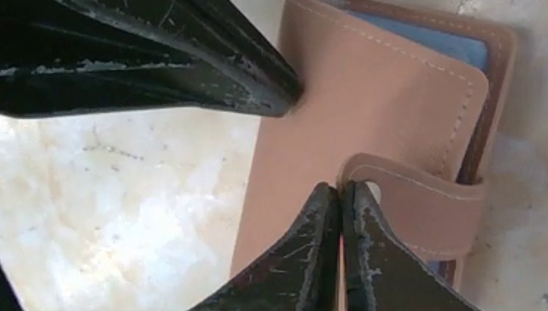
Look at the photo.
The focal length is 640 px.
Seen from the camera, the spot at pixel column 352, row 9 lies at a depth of 0.198 m.
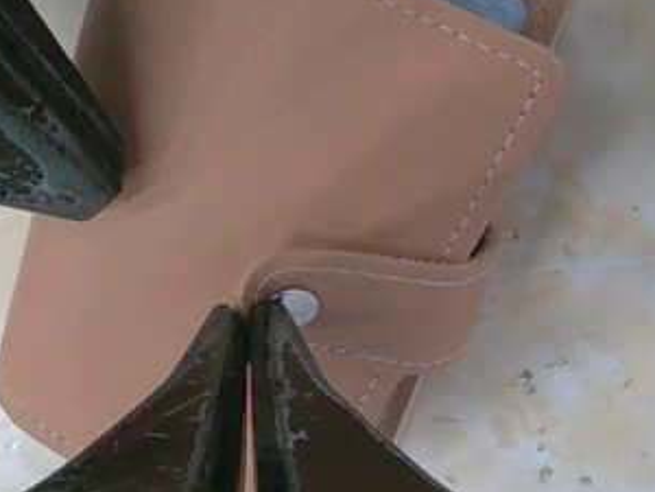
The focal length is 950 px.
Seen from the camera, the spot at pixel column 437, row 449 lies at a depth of 0.191 m.
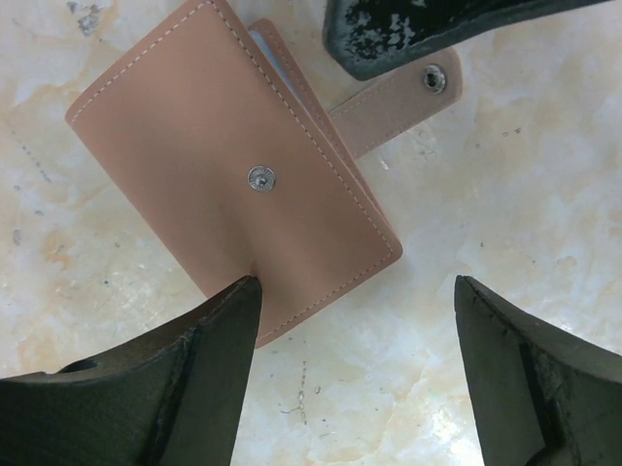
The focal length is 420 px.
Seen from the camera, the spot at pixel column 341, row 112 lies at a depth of 0.165 m.
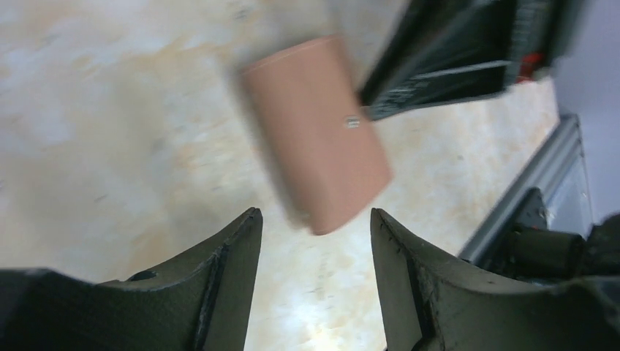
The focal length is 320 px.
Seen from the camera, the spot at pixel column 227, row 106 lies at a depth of 0.174 m.
